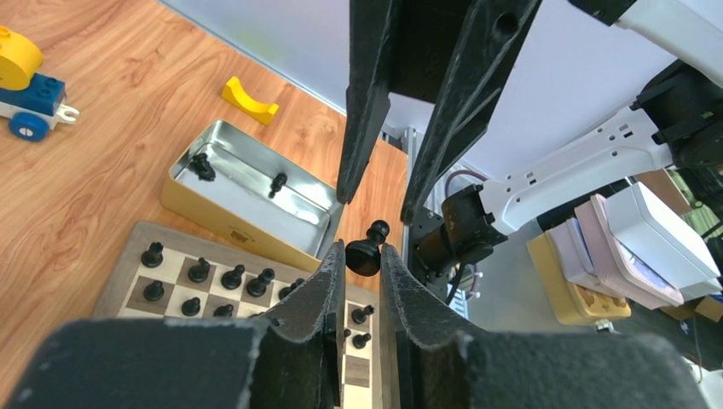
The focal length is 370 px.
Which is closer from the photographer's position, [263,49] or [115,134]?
[115,134]

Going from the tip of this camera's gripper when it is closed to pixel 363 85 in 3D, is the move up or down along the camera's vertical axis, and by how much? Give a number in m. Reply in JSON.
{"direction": "up", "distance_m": 0.065}

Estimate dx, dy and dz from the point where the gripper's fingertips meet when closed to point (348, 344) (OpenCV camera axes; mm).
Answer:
(-20, 133, 256)

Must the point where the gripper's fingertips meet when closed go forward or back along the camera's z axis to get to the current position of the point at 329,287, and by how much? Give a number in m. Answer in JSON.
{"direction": "back", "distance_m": 0.053}

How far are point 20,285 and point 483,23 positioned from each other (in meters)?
0.39

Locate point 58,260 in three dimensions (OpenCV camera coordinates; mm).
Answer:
(-271, 46, 318)

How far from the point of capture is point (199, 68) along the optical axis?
53.0 cm

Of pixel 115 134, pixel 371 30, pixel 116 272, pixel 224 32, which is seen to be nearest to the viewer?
pixel 371 30

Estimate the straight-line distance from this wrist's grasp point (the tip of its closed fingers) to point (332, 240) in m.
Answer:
0.33

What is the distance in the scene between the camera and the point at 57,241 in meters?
0.33

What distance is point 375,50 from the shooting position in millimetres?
140

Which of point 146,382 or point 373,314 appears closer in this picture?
point 146,382

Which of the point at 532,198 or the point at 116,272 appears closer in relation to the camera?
the point at 116,272

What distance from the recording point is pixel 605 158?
39.0cm

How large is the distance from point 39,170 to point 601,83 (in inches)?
32.56

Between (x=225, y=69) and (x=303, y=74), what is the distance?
19.1cm

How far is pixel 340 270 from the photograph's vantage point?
113mm

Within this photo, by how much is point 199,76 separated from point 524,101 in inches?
22.70

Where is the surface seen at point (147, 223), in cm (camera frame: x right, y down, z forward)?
(-21.2, 1.5, 35.3)

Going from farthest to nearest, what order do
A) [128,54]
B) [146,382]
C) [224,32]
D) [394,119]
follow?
1. [394,119]
2. [224,32]
3. [128,54]
4. [146,382]

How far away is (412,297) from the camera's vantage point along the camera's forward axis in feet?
0.30

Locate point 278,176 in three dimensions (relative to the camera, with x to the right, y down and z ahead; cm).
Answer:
(-11.9, -4.1, 48.9)

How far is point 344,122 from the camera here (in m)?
0.66

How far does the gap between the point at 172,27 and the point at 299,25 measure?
207mm

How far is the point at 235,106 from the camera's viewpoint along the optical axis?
53.1 cm

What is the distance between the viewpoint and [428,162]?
0.14m

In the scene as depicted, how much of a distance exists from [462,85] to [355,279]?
38.2 centimetres
